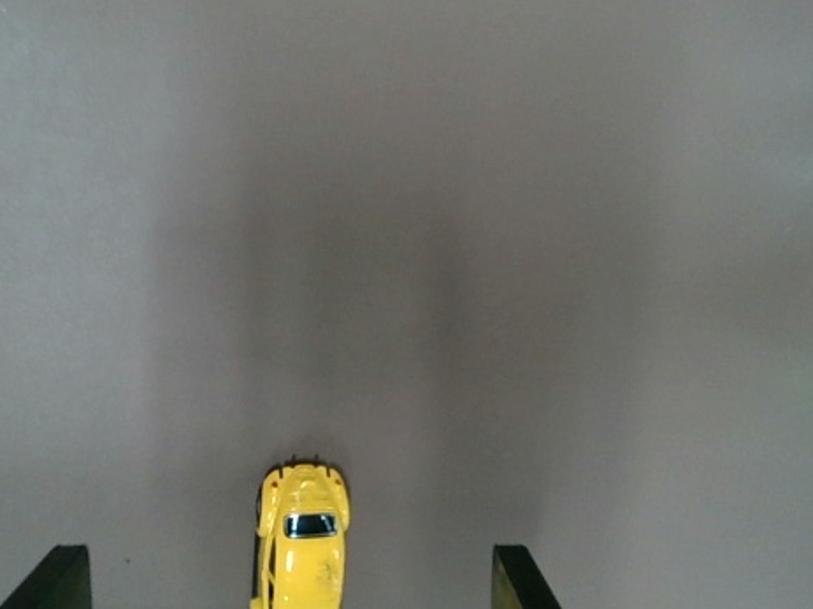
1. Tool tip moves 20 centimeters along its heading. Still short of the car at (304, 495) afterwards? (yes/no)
No
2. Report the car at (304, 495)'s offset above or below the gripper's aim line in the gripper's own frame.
Down by 4.8 centimeters
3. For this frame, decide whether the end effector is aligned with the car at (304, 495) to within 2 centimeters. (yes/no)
No
